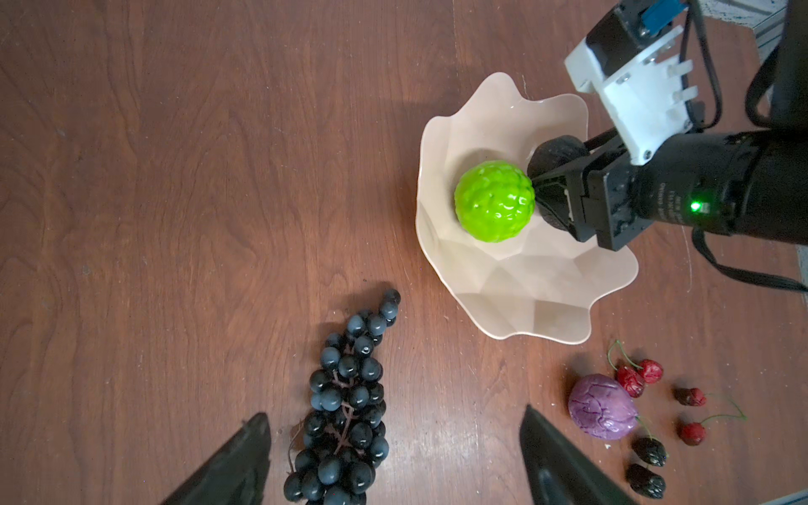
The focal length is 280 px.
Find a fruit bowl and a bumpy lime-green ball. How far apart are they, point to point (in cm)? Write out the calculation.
Fruit bowl: at (526, 285), depth ≈ 29.9 cm
Bumpy lime-green ball: at (495, 202), depth ≈ 27.4 cm
Gap in the image plane ≈ 8.7 cm
Depth gap = 29.9 - 27.4 = 2.5 cm
Straight-line distance = √(gap in the image plane² + depth gap²) = √(8.7² + 2.5²) = 9.1 cm
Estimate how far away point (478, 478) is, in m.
0.299
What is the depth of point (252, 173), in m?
0.285
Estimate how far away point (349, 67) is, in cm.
32.3
